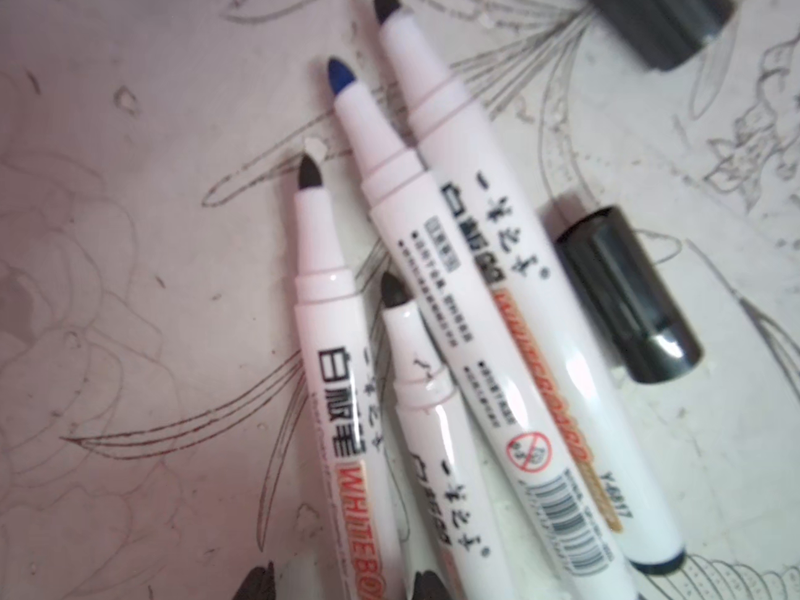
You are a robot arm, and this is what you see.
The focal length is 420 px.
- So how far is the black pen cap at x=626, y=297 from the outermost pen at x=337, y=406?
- 6.2 cm
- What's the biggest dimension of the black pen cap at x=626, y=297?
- 3.7 cm
